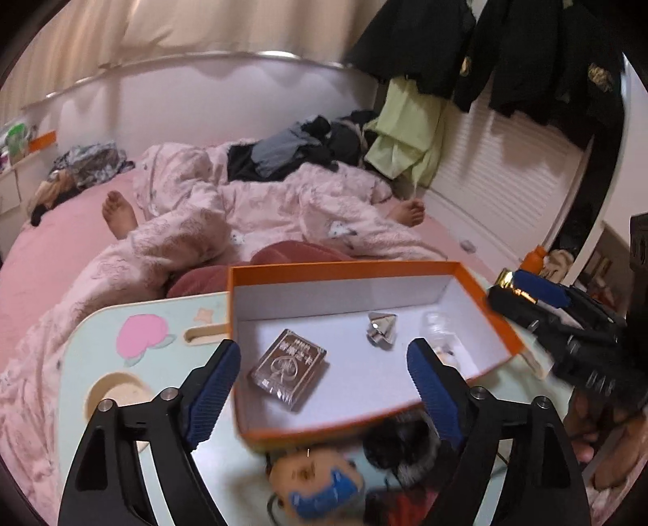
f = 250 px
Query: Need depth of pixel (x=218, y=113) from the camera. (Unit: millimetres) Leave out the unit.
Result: 956
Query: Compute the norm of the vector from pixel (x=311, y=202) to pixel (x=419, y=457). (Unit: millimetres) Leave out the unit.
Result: 483
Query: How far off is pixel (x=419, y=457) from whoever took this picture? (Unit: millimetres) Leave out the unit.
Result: 117
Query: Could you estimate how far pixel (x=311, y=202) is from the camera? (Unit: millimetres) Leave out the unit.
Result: 509
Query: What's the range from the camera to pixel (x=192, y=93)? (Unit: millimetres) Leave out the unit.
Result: 831
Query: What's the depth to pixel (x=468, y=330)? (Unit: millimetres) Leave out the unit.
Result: 234
